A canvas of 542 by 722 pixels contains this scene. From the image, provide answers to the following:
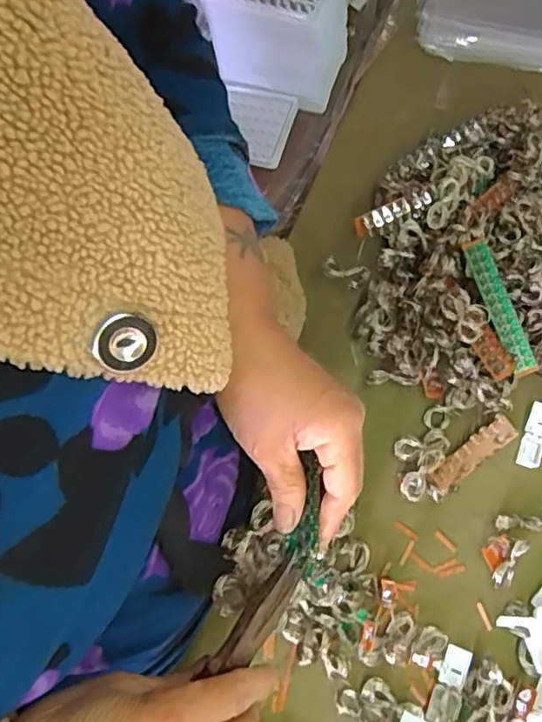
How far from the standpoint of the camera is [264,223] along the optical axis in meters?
0.389

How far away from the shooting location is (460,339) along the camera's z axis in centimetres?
48.3

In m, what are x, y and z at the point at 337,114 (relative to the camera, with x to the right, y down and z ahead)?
(0.082, -0.278, 0.662)

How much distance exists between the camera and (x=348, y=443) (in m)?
0.318

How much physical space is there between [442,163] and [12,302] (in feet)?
1.401

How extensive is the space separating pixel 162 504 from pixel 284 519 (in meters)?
0.067

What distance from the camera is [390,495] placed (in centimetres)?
49.4

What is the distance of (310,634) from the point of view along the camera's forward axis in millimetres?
465

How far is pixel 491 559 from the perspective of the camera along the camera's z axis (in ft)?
1.474

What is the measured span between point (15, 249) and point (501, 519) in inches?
15.44

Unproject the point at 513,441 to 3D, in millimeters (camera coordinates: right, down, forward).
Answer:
(214, 70, 483)

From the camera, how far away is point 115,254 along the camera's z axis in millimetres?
241

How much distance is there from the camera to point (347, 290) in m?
0.564

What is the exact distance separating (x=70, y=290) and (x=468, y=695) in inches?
15.90

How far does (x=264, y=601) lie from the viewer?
33.4cm

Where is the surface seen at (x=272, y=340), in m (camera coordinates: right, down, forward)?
(0.006, -0.011, 0.329)
